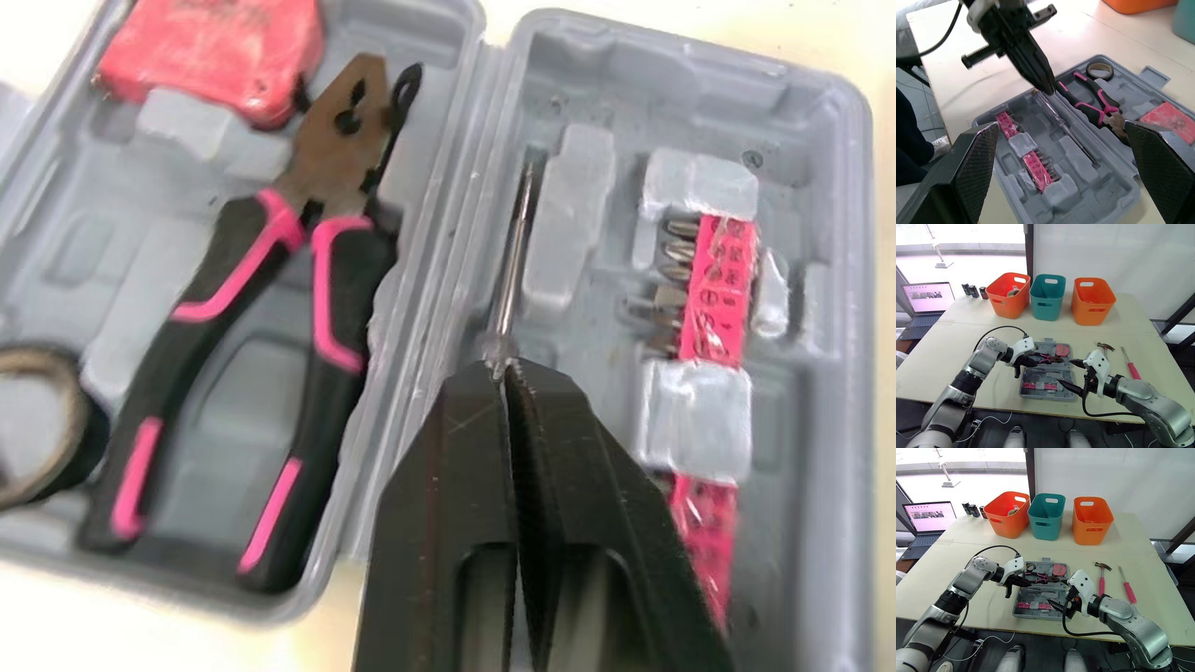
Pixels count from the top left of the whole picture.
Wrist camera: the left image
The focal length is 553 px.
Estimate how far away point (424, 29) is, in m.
0.185
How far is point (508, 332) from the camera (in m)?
0.156
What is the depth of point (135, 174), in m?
0.165
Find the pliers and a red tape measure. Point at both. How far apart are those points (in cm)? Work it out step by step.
Pliers: at (340, 288), depth ≈ 15.0 cm
Red tape measure: at (210, 47), depth ≈ 16.9 cm
Gap in the image plane ≈ 8.9 cm
Depth gap = 16.9 − 15.0 = 1.9 cm
Total distance = √(gap in the image plane² + depth gap²) = √(8.9² + 1.9²) = 9.1 cm
